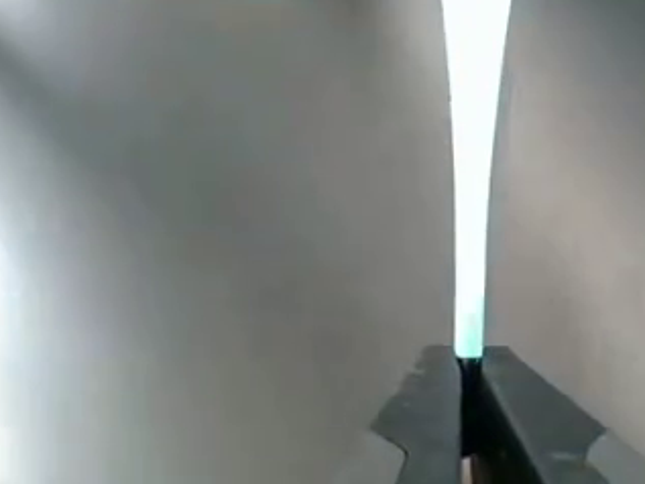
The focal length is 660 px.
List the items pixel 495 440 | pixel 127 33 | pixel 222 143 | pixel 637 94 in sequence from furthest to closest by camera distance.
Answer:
pixel 127 33 → pixel 222 143 → pixel 637 94 → pixel 495 440

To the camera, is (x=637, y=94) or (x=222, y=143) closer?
(x=637, y=94)

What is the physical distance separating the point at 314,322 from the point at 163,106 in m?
0.126

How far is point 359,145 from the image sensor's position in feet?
0.822

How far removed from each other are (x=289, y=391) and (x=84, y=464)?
8.5 centimetres

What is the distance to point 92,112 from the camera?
31.4 cm

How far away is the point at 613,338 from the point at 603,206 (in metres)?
0.044

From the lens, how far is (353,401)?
21.6 cm

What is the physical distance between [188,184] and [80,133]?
6.8 centimetres

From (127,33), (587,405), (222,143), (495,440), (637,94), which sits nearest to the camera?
(495,440)

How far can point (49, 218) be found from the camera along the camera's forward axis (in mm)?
301

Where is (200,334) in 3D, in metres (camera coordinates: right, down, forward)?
(-0.044, 0.034, 0.249)

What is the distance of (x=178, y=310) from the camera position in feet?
0.844

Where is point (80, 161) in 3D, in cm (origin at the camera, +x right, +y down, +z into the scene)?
(-10.4, -3.4, 30.6)

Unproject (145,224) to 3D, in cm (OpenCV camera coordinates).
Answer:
(-7.0, -0.7, 27.8)

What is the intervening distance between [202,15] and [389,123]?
0.114 m

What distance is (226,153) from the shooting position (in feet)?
0.900

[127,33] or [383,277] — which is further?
[127,33]

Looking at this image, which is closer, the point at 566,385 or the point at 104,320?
the point at 566,385

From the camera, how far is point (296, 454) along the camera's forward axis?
0.713 feet

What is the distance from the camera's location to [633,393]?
0.593 ft

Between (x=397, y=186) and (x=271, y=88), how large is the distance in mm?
75

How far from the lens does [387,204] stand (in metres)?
0.237
